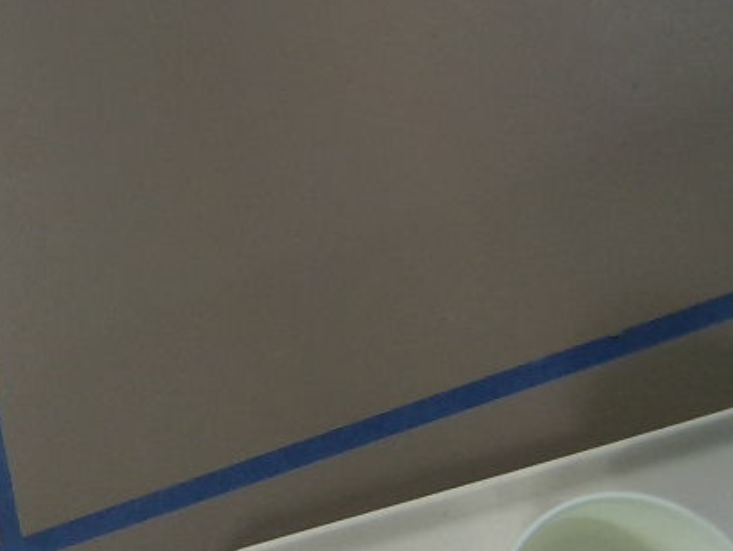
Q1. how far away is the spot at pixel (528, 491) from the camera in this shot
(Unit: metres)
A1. Approximately 0.331 metres

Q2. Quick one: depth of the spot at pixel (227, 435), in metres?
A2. Approximately 0.351 metres

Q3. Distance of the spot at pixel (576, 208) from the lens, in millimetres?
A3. Approximately 364 millimetres

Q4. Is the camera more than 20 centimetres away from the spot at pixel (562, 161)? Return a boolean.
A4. True

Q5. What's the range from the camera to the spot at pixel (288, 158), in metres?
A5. Approximately 0.382 metres

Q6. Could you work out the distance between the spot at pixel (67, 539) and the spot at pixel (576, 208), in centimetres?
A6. Approximately 25.7 centimetres

